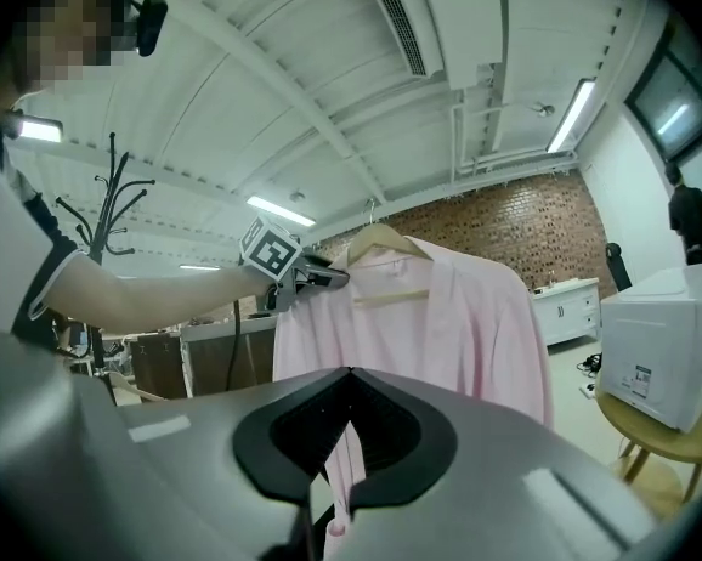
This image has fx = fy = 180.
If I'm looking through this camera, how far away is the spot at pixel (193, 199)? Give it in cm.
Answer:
209.0 cm
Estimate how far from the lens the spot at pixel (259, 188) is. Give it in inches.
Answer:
92.2 in
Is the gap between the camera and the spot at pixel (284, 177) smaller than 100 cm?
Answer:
nope
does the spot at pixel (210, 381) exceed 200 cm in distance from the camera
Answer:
nope
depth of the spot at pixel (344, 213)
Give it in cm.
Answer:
334.9 cm
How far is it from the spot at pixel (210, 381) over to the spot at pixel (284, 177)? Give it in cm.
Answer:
244.4 cm
